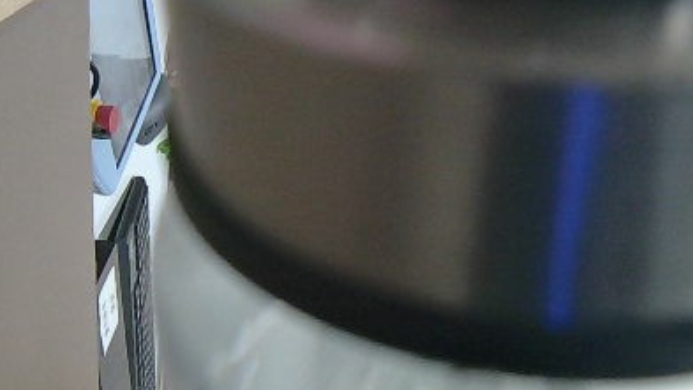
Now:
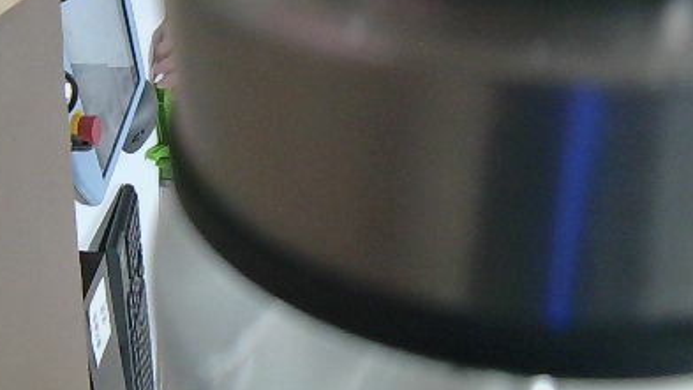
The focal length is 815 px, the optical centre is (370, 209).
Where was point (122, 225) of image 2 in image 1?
[132, 216]
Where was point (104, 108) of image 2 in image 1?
[121, 99]
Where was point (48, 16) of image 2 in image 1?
[77, 3]
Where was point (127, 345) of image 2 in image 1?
[132, 335]
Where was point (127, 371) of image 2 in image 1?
[131, 362]
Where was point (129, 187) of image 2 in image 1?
[140, 180]
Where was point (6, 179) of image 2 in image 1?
[29, 162]
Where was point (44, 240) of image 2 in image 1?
[59, 227]
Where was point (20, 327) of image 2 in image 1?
[35, 310]
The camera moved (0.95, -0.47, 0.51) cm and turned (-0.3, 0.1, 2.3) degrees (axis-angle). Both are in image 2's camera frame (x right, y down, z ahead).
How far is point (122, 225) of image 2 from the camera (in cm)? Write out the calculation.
In image 1: (132, 216)
Lens distortion: small
Corrected for the turn = (132, 216) rotated by (0.3, -0.1, -2.3) degrees = (131, 221)
Parallax in x = 131 - 122 = 9 px, too small to triangulate
Depth ≈ 100.1 cm
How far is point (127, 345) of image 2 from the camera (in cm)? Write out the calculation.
In image 1: (132, 335)
Lens distortion: small
Corrected for the turn = (132, 335) rotated by (0.3, -0.1, -2.3) degrees = (136, 340)
Parallax in x = 136 - 127 = 9 px, too small to triangulate
Depth ≈ 96.3 cm
